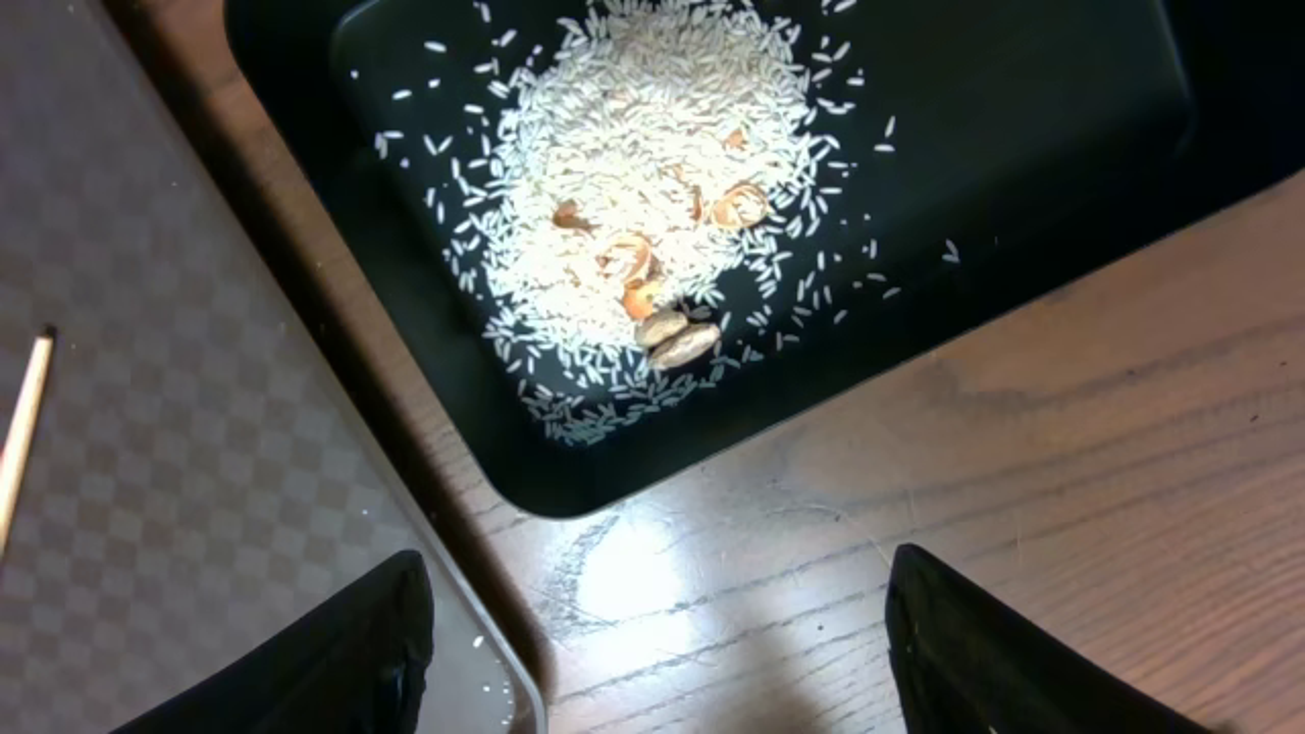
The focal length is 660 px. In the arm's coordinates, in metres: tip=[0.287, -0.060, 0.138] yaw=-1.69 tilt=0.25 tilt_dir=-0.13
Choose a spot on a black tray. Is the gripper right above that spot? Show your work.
Black tray: pixel (1098, 113)
Going straight down, the gripper lands at: (647, 386)
Error right in the image ≈ 0.150 m
Error up in the image ≈ 0.095 m
Image right, in the arm's axes = (cos(yaw), sin(yaw)) = (cos(-1.69), sin(-1.69)) = (-0.119, -0.993)
Image up, in the arm's axes = (-sin(yaw), cos(yaw)) = (0.993, -0.119)
Move = error right × image right + error up × image up = 0.150 × (-0.119, -0.993) + 0.095 × (0.993, -0.119) = (0.076, -0.160) m
Goal = tip + move = (0.287, -0.060) + (0.076, -0.160) = (0.363, -0.220) m
Length of the move = √(0.076² + (-0.160)²) = 0.177 m
Lined up (within 0.02 m)? 0.177 ≥ 0.02, so no
